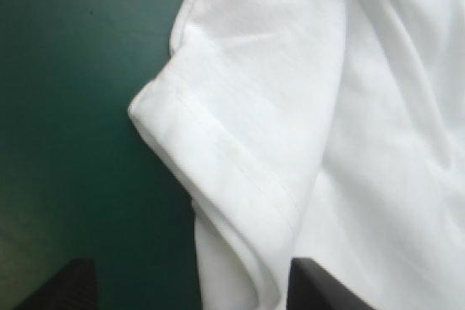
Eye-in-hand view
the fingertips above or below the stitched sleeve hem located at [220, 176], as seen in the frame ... Below.
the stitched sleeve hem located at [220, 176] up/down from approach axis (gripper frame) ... 1.7 centimeters up.
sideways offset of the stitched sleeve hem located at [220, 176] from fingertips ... 1.0 centimeters to the right.
